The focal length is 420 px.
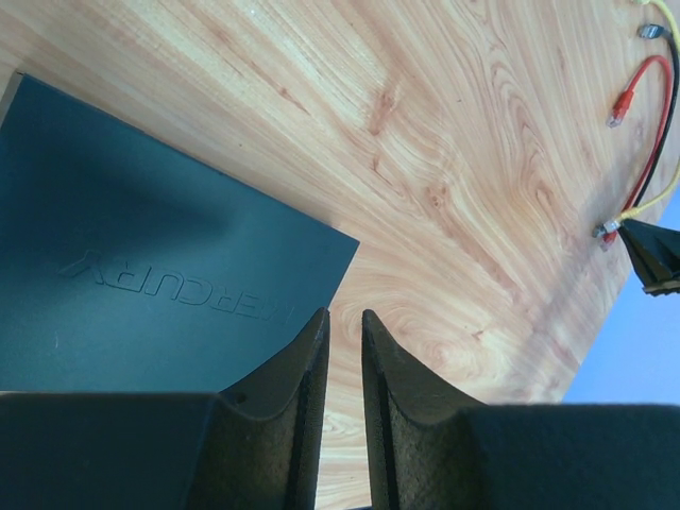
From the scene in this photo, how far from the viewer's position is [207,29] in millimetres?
163

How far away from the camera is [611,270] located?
708 mm

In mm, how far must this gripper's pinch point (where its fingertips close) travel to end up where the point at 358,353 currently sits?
167

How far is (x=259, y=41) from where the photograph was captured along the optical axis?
0.179 meters

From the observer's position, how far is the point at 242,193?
0.171 m

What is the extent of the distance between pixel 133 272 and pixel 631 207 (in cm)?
72.3

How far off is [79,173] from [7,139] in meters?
0.019

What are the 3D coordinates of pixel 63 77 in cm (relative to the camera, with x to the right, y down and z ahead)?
(-9.6, -6.1, 13.9)

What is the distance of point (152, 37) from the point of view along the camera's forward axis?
15.2 centimetres

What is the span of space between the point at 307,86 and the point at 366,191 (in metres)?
0.074

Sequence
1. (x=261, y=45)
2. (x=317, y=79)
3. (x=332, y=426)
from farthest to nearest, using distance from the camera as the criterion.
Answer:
(x=332, y=426)
(x=317, y=79)
(x=261, y=45)

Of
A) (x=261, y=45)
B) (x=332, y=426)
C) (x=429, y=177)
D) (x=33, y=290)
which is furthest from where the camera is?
(x=332, y=426)

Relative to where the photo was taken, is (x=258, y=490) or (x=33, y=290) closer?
(x=258, y=490)

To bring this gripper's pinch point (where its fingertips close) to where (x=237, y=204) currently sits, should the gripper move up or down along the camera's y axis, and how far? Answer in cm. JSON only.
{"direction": "up", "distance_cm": 4.3}

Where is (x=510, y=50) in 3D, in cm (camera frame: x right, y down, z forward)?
(11.9, -15.2, 30.0)

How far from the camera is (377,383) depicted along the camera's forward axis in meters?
0.086

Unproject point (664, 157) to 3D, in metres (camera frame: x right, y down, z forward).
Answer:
(0.523, -0.165, 0.675)

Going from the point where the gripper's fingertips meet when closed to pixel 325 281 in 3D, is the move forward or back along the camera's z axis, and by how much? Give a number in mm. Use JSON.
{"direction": "forward", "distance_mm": 72}

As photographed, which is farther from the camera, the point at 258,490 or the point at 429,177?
the point at 429,177

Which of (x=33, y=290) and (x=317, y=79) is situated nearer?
(x=33, y=290)

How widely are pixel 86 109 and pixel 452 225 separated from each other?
26.3 centimetres

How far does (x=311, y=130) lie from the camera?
0.696ft

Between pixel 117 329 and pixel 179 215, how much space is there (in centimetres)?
5.0

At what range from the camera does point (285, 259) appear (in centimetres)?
19.8

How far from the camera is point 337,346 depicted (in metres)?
0.288

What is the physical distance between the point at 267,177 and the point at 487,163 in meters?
0.202

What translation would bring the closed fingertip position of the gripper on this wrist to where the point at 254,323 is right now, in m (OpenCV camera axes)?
(-0.043, 0.011, 0.050)
